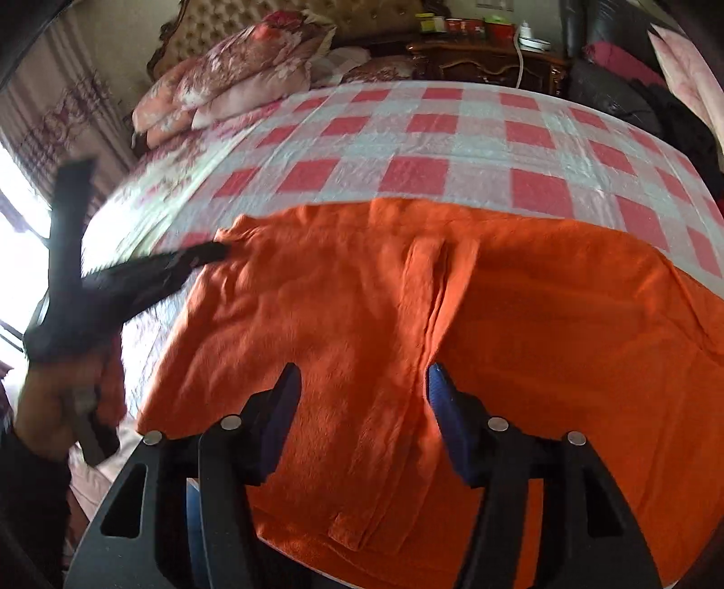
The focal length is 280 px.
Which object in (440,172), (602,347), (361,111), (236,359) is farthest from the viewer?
(361,111)

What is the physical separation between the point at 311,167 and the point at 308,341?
0.202 m

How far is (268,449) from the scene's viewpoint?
0.238 ft

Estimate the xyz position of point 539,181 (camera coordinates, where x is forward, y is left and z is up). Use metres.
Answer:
(0.199, -0.156, 0.106)

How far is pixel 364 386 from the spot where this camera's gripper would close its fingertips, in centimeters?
2.1

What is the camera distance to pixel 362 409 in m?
0.142

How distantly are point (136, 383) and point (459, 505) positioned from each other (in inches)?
11.31

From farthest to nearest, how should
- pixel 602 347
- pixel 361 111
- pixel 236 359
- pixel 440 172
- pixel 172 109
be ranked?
pixel 172 109
pixel 361 111
pixel 440 172
pixel 236 359
pixel 602 347

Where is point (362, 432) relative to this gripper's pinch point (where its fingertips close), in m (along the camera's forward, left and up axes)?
(0.007, 0.003, -0.033)

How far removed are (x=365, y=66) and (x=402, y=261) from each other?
3.954 feet

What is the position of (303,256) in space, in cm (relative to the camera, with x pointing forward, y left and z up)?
(19.4, 4.4, 3.1)

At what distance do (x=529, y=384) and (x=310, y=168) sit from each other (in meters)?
0.281

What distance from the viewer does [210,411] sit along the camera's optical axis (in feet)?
0.516

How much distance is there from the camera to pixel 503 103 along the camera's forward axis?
280 millimetres

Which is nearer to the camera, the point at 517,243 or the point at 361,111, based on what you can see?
the point at 517,243

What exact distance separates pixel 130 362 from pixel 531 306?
0.358m

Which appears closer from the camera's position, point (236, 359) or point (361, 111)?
point (236, 359)

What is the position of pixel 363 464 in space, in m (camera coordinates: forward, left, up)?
(0.128, 0.001, -0.086)

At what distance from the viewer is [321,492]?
12.4 cm

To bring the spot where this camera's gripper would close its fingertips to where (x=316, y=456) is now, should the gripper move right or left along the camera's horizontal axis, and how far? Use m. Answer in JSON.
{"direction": "left", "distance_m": 0.028}

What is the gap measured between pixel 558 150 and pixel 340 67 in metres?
1.077

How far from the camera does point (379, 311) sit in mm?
164

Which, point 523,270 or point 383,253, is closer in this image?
point 523,270

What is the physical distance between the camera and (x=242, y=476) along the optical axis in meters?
0.058

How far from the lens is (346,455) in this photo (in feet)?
0.433

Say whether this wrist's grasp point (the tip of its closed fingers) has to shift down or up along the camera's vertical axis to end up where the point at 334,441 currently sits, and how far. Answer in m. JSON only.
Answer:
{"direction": "down", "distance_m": 0.040}

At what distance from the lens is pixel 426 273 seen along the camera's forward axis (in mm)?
157
